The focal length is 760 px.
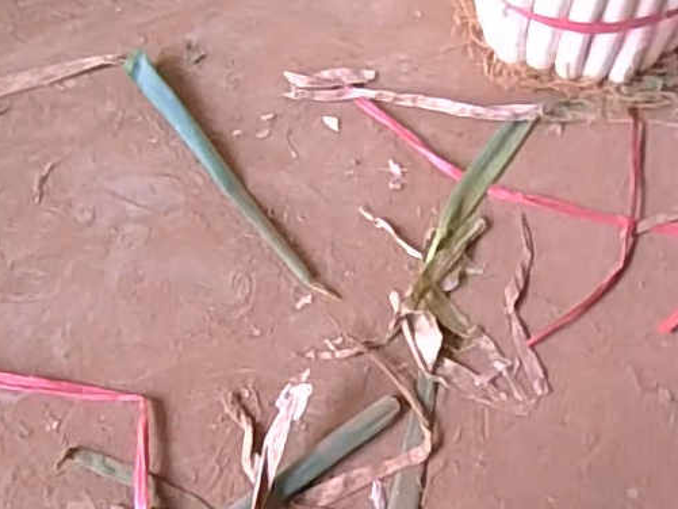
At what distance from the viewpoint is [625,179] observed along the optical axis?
2.117 ft

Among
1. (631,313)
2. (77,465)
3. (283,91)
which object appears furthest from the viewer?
(283,91)

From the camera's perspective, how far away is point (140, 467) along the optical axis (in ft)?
1.781

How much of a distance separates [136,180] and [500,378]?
34.0 centimetres

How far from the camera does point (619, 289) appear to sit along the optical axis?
0.610 metres

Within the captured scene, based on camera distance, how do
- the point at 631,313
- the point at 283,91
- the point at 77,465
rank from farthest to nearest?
1. the point at 283,91
2. the point at 631,313
3. the point at 77,465

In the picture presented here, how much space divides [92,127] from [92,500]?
0.316 m

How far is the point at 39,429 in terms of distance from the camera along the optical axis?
1.827ft

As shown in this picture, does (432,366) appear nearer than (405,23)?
Yes

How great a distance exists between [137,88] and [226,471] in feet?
1.134

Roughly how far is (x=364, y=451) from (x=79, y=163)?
342 millimetres

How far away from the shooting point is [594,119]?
26.13 inches

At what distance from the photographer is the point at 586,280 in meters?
0.610

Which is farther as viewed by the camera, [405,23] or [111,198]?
[405,23]

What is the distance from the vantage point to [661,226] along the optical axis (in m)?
0.630

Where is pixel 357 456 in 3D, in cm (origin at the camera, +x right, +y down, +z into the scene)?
(1.4, 14.8, 55.5)

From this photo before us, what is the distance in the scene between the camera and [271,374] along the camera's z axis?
1.893 feet

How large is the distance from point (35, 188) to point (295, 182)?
22.2 cm

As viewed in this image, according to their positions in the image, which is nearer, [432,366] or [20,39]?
[432,366]

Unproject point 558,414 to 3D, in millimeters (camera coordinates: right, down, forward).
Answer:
(163, 119, 574)

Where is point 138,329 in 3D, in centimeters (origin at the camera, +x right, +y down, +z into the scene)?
(-15.8, 5.9, 58.8)

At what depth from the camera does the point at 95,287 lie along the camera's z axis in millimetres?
603

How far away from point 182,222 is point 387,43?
25.1cm
